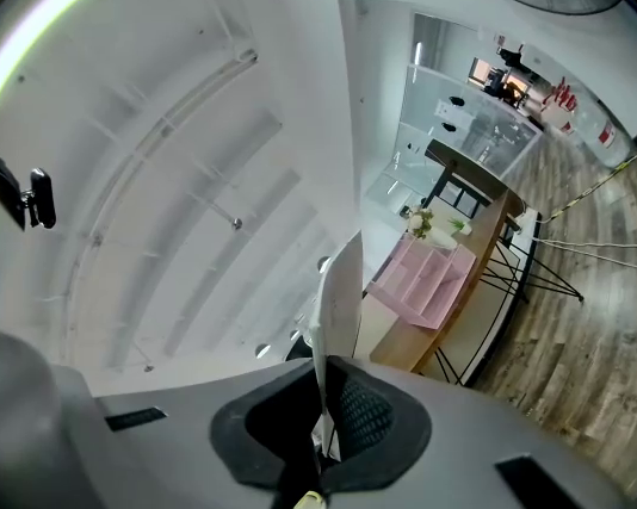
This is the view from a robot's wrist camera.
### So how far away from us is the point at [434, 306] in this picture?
~53.5 centimetres

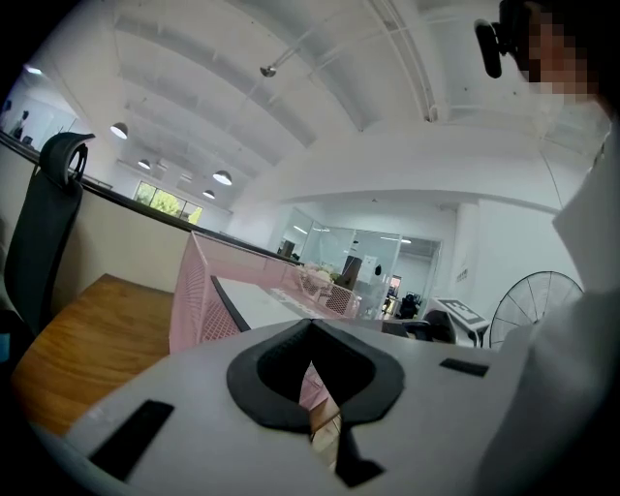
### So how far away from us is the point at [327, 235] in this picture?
~438.5 centimetres

